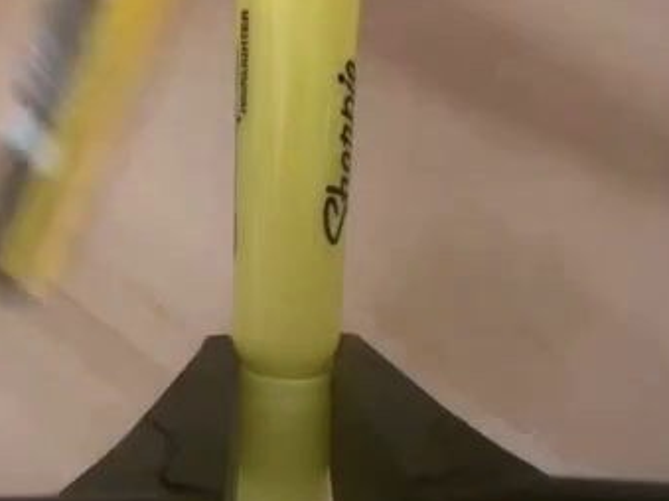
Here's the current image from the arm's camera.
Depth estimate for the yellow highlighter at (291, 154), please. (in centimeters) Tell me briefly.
Looking through the camera, the yellow highlighter at (291, 154) is about 8.6 cm away.

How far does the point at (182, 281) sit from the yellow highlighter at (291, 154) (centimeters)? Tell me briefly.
The distance separating the yellow highlighter at (291, 154) and the point at (182, 281) is roughly 12.5 cm.

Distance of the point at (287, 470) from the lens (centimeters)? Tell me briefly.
The point at (287, 470) is at a depth of 9.3 cm.

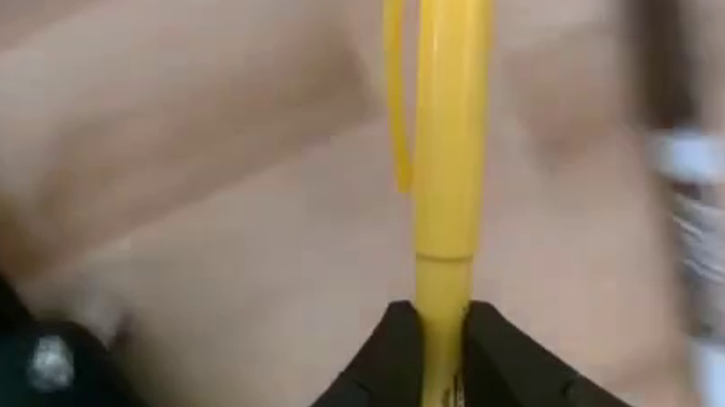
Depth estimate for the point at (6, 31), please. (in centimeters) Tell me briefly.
Looking through the camera, the point at (6, 31) is about 13.0 cm away.

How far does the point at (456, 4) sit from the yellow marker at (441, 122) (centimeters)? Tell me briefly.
The distance separating the yellow marker at (441, 122) and the point at (456, 4) is roughly 1.7 cm.

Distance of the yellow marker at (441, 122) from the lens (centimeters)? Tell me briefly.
The yellow marker at (441, 122) is at a depth of 9.0 cm.

